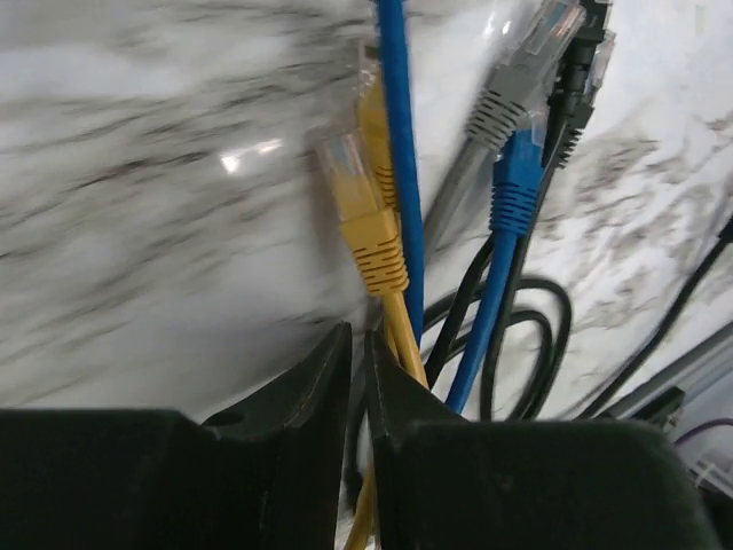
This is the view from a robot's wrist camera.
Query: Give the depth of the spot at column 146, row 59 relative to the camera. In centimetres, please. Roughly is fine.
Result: 9 centimetres
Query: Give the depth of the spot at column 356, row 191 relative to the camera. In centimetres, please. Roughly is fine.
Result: 11 centimetres
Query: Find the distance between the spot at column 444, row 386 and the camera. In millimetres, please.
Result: 197 millimetres
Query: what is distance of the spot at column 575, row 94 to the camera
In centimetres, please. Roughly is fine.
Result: 14 centimetres
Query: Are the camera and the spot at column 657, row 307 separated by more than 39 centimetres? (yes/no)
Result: No
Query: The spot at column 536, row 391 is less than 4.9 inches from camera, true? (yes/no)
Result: No
